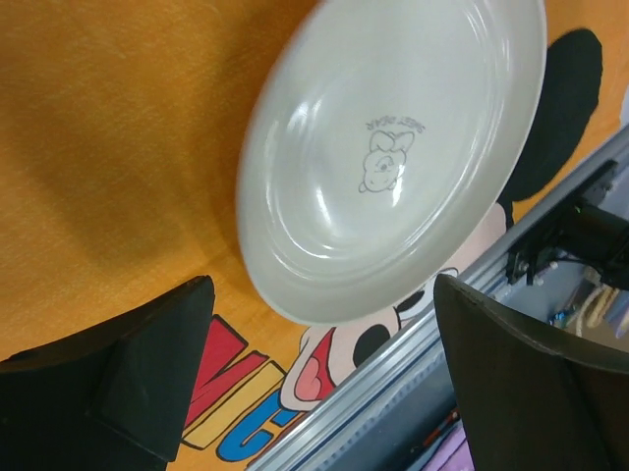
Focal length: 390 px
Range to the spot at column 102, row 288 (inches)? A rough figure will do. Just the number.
6
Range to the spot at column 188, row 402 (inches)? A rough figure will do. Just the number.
5
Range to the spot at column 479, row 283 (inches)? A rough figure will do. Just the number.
16
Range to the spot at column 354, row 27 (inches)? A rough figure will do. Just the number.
6
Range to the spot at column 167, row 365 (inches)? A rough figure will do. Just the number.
4
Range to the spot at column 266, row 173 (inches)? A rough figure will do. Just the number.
6
